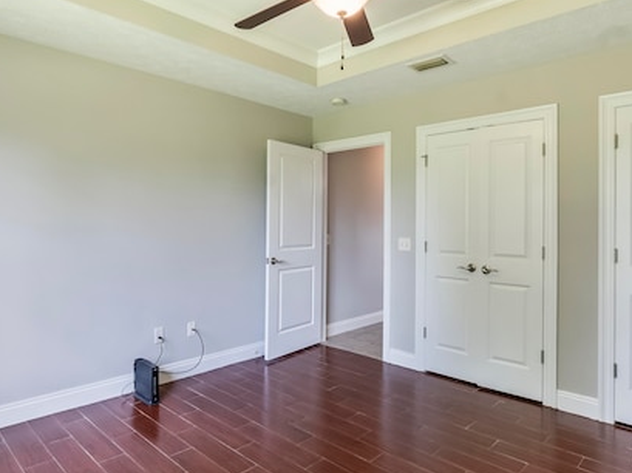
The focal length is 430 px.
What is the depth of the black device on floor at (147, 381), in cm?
318.0
